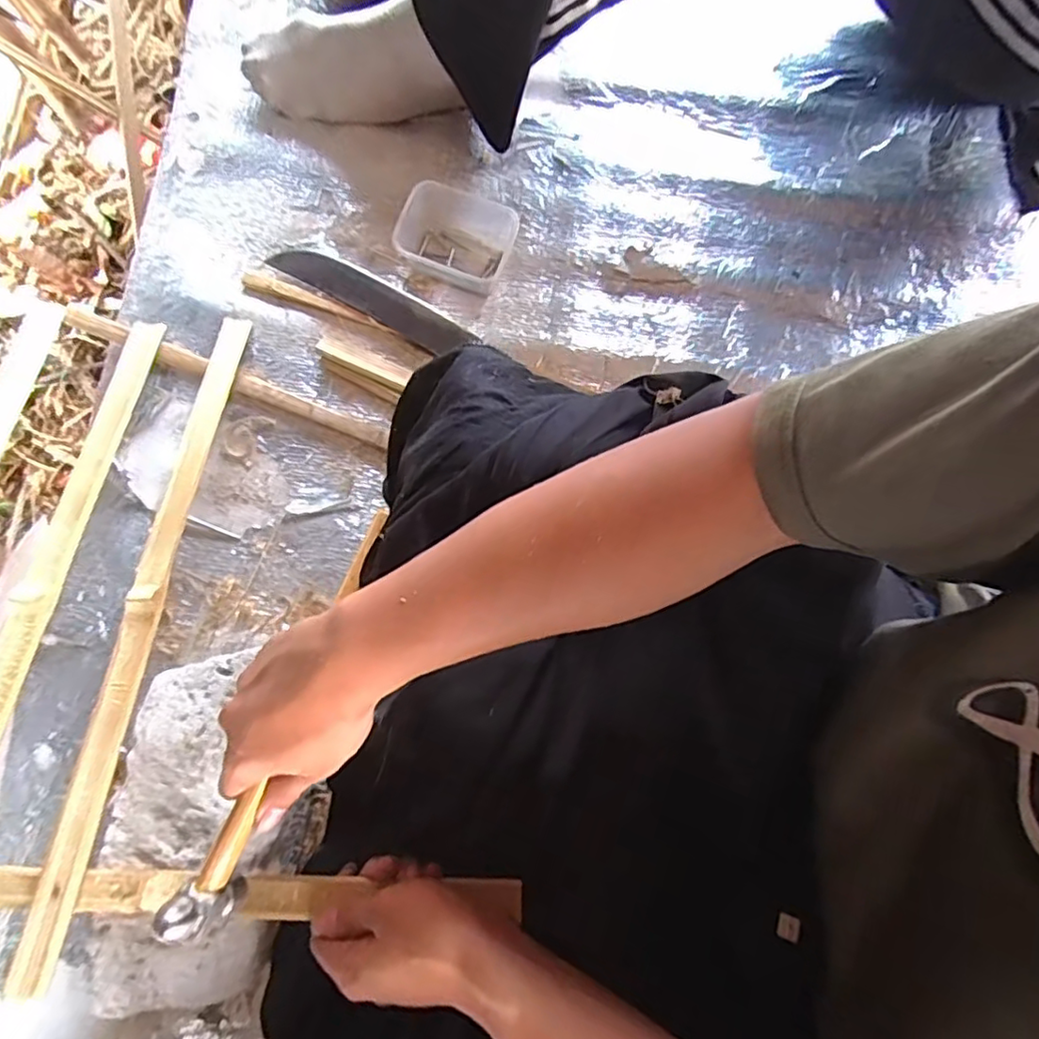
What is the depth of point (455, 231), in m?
0.578
